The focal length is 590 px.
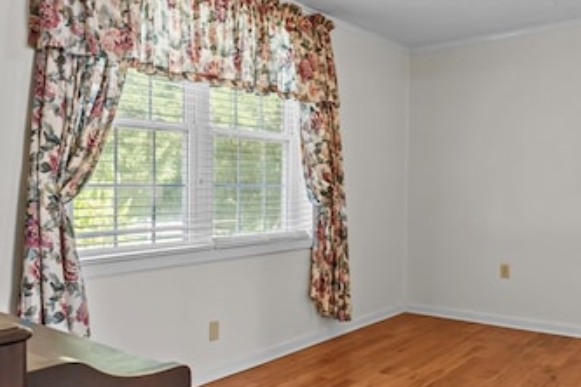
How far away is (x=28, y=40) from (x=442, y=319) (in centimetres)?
375

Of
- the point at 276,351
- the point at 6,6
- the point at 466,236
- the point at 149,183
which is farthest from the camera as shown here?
the point at 466,236

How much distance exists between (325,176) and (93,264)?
1.74 m

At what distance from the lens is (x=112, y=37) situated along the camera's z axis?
2948 mm

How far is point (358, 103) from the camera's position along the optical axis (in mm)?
4690

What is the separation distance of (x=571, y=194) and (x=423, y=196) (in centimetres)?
130

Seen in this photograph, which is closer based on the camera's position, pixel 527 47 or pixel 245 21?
pixel 245 21

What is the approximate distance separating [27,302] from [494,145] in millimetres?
3626

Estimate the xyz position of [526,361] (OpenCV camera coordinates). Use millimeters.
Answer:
(1568, 1118, 3771)

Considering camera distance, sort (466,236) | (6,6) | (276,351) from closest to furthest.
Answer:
1. (6,6)
2. (276,351)
3. (466,236)

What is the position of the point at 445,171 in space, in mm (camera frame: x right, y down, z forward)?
(1372, -192, 5063)

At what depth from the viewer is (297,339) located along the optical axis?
163 inches

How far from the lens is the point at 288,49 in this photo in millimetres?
3946

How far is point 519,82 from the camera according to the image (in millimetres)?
4601

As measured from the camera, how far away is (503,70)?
469 cm

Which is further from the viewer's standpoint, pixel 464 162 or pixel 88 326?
pixel 464 162

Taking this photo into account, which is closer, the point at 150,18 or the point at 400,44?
the point at 150,18

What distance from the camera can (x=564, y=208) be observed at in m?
4.37

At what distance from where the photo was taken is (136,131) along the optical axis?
10.7 feet

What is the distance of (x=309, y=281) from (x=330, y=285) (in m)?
0.15

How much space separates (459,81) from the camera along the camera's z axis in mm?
4951

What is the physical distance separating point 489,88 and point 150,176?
293 centimetres

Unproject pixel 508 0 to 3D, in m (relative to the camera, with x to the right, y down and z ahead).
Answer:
(1.48, -1.30, 3.85)
